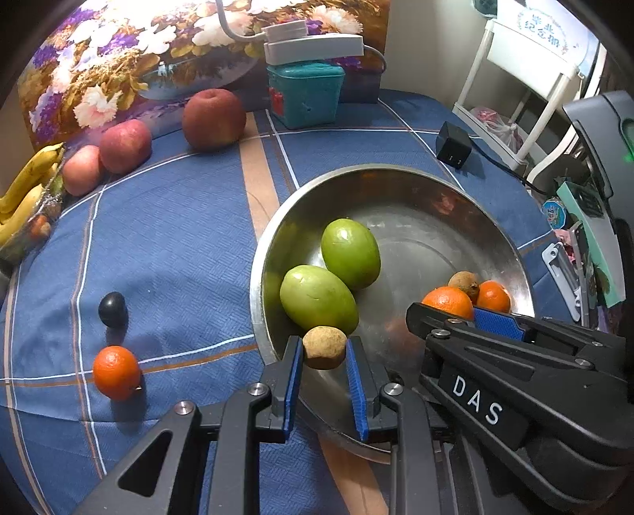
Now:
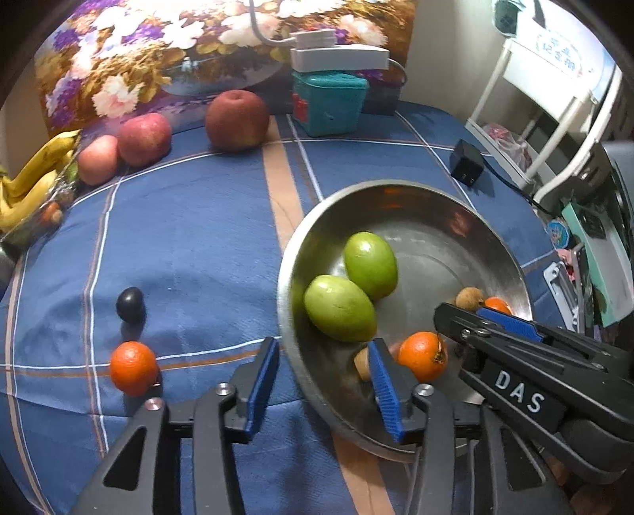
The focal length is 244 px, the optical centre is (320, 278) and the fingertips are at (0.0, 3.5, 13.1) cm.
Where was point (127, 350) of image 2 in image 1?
[108, 354]
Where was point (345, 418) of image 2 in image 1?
[326, 418]
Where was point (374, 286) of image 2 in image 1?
[354, 274]
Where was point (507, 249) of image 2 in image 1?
[502, 231]
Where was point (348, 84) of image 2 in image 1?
[323, 72]
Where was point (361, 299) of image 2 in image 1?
[338, 289]
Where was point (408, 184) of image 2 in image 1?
[388, 168]
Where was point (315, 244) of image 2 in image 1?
[290, 235]
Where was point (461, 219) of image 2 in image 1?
[450, 201]
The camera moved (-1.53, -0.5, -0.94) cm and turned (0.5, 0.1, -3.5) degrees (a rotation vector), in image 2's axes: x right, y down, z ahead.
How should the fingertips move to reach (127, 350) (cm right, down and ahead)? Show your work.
In image 1: (108, 354)
Lens distortion: too large to triangulate
Depth by eye: about 11.5 cm
Right of the camera: about -12.4 cm
Down from the camera: about 4.6 cm
Offset = (right, down, depth) - fingertips = (-12.4, 4.6, 11.5) - (0.0, 3.5, 13.1) = (-12.4, 1.1, -1.6) cm
Would the fingertips close on that exact spot? no
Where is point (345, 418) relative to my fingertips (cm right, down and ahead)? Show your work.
In image 1: (326, 418)
Lens distortion: too large to triangulate
Depth by eye: about 12.1 cm
Right of the camera: about 1.4 cm
Down from the camera: about 7.9 cm
Offset = (right, down, depth) - fingertips = (1.4, 7.9, 12.1) - (0.0, 3.5, 13.1) = (1.4, 4.4, -1.0) cm
Would the fingertips close on that exact spot? no
